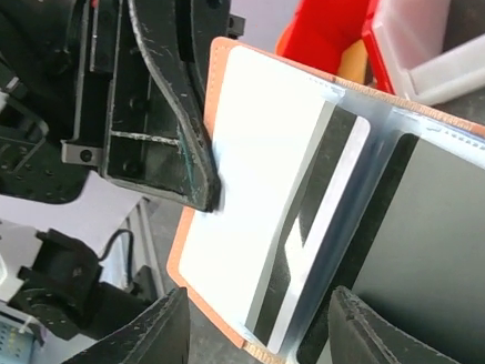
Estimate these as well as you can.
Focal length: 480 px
Suppose the picture were reflected as in a mirror. Where would the gripper sit relative to the grey card at x=480, y=252, left or right?
[A] left [B] right
-> B
To shift the view from the grey card at x=480, y=252 toward the pale credit card at x=262, y=213, should the camera pan right or left?
[A] right [B] left
-> B
